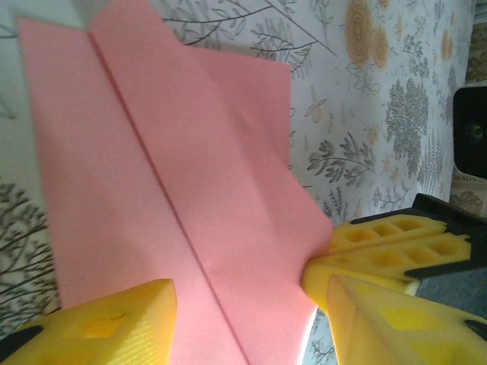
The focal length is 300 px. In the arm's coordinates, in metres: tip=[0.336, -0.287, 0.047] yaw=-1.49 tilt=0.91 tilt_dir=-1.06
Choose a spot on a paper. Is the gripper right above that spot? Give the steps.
Paper: pixel (200, 150)
Going straight down, the gripper lands at: (194, 269)
Offset right in the image ≈ 0.003 m
Offset up in the image ≈ 0.044 m
Image right, in the arm's axes = (cos(yaw), sin(yaw)) = (cos(-1.49), sin(-1.49)) = (0.081, -0.997)
Image up, in the arm's axes = (-sin(yaw), cos(yaw)) = (0.997, 0.081)
Move = offset right × image right + offset up × image up = 0.003 × (0.081, -0.997) + 0.044 × (0.997, 0.081) = (0.044, 0.001) m
Target = tip + move = (0.336, -0.287) + (0.044, 0.001) = (0.380, -0.286) m
Length of the move = √(0.044² + 0.001²) = 0.044 m
Lined up (within 0.02 m)? 0.044 ≥ 0.02, so no
